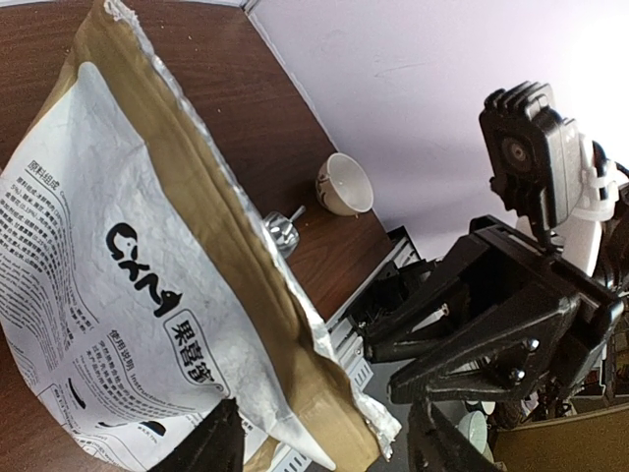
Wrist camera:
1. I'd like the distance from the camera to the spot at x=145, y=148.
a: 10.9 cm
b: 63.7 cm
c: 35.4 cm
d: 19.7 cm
a
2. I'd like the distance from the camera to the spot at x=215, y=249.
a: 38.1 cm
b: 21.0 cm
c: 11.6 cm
c
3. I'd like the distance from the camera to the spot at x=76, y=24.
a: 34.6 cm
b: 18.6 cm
a
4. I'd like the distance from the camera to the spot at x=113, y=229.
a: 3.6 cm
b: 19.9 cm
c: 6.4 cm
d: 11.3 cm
d
